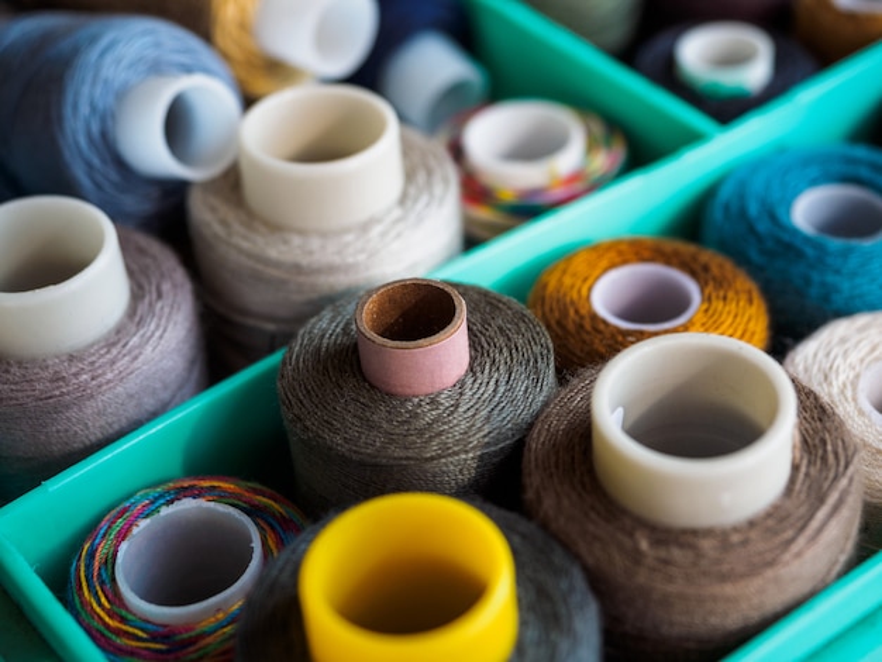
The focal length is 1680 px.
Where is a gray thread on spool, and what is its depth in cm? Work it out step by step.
Location: (421, 426)
Endpoints: (289, 437), (554, 383)
Apparent size = √((554 - 289)² + (437 - 383)²) = 270 px
Real size ≈ 4.3 cm
Distance = focal length · real size / apparent size = 1680 · 4.3 / 270 = 26.8 cm
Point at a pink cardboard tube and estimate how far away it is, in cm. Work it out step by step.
Location: (413, 337)
Endpoints: (403, 280), (423, 395)
Apparent size = √((423 - 403)² + (395 - 280)²) = 117 px
Real size ≈ 1.8 cm
Distance = focal length · real size / apparent size = 1680 · 1.8 / 117 = 25.8 cm
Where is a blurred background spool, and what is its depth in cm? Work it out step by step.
Location: (316, 214)
Endpoints: (209, 304), (417, 133)
Apparent size = √((417 - 209)² + (304 - 133)²) = 269 px
Real size ≈ 5.0 cm
Distance = focal length · real size / apparent size = 1680 · 5.0 / 269 = 31.2 cm
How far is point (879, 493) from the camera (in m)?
0.271
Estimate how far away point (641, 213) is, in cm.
33.4
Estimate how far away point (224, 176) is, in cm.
32.8
